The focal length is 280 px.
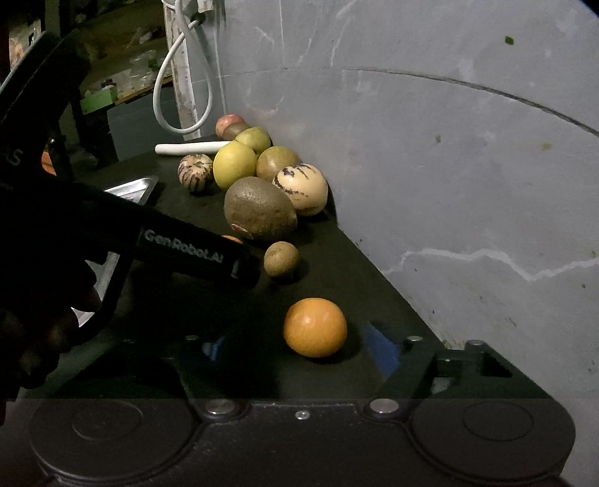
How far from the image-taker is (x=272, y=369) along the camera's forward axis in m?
0.153

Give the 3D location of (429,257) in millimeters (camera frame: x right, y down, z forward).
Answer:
(78, 0, 161)

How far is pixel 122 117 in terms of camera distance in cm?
92.6

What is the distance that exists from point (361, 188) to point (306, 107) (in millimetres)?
112

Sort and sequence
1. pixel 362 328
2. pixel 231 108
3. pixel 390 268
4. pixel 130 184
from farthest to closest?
pixel 231 108
pixel 130 184
pixel 390 268
pixel 362 328

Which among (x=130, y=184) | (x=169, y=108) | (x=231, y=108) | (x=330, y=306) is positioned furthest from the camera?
(x=169, y=108)

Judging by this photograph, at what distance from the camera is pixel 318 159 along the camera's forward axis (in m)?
0.266

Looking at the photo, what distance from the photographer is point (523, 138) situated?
0.079 m

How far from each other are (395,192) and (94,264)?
0.294 meters

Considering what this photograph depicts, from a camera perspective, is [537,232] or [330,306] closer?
[537,232]

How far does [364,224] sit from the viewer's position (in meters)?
0.226

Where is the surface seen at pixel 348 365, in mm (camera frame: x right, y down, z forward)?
(26, 61, 153)

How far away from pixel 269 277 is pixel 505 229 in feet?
0.535

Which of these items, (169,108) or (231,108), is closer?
(231,108)

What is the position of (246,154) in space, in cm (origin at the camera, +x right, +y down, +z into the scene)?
(-6.4, -11.8, 30.1)

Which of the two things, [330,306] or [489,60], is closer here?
[489,60]

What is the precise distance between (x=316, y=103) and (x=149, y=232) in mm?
199

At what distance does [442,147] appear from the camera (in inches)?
4.89

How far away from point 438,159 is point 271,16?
0.934ft

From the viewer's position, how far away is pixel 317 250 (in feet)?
0.771

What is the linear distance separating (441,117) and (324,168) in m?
0.152

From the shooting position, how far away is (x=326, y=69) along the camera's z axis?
0.195m

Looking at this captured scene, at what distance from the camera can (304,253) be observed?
0.767ft
